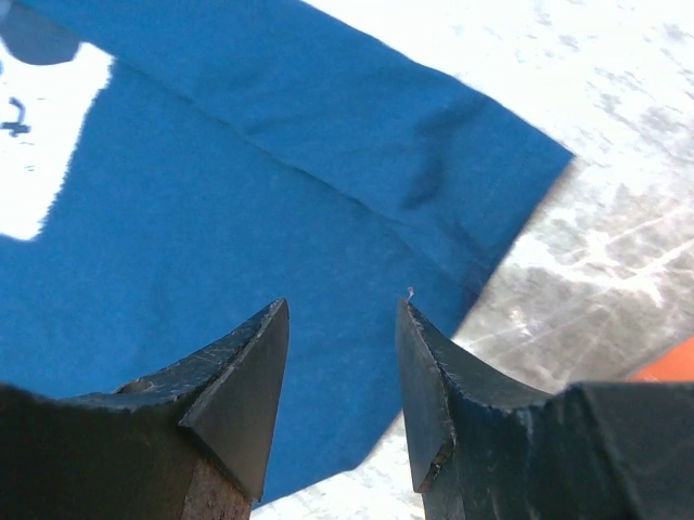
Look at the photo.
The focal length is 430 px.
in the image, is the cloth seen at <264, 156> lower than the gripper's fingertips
no
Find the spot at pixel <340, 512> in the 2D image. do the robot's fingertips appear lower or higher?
higher
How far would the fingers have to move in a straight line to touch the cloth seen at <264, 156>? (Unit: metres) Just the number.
0.14
